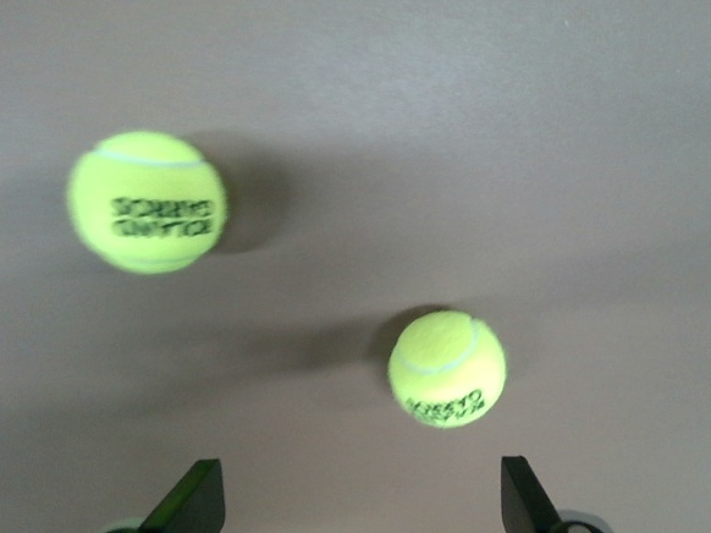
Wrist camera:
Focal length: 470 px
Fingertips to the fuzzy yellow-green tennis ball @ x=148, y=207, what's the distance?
145 mm
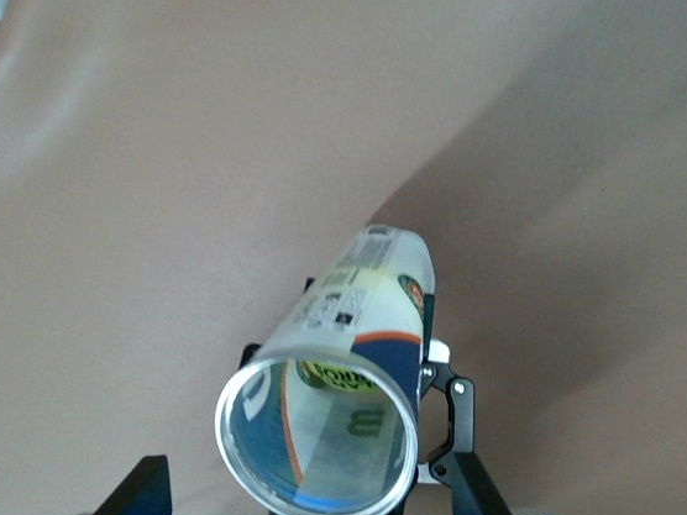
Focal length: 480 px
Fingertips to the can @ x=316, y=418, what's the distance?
48 mm
